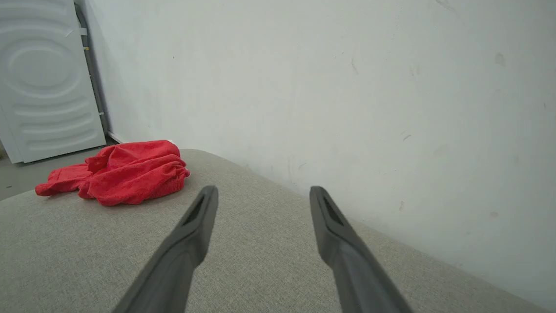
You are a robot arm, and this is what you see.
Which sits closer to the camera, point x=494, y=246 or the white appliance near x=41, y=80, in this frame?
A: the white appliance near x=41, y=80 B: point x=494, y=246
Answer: B
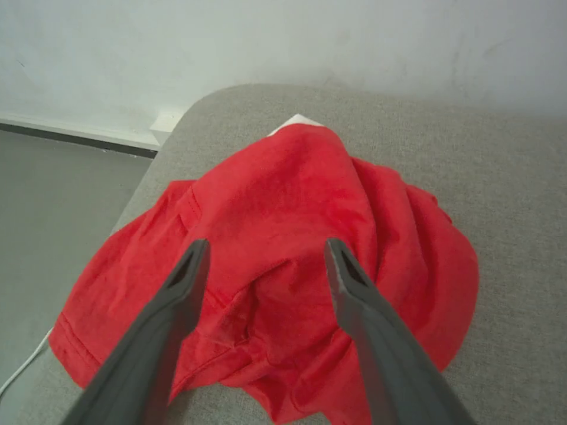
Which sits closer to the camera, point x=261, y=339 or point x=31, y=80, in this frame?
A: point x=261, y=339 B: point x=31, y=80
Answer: A
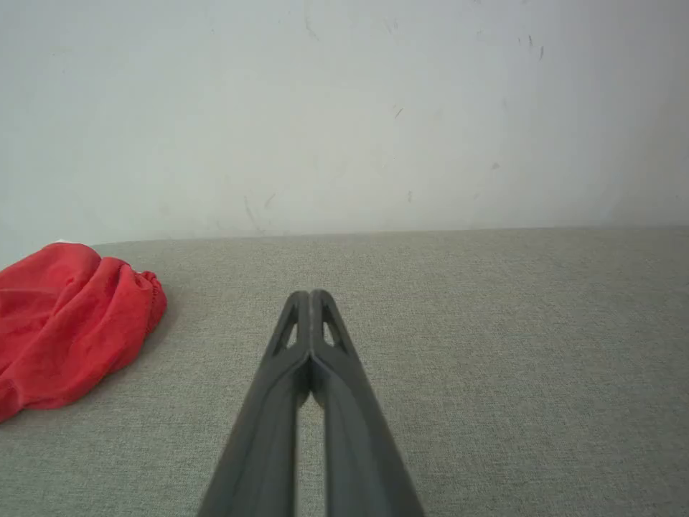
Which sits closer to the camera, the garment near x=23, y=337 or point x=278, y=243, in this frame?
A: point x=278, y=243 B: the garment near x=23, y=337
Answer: B
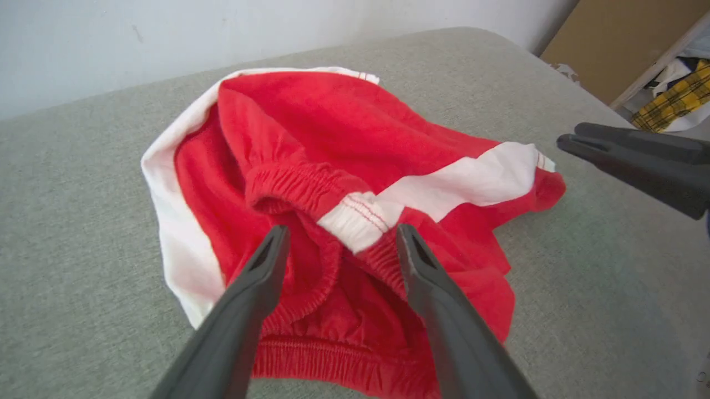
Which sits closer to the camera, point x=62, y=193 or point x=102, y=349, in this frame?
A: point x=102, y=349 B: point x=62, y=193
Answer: A
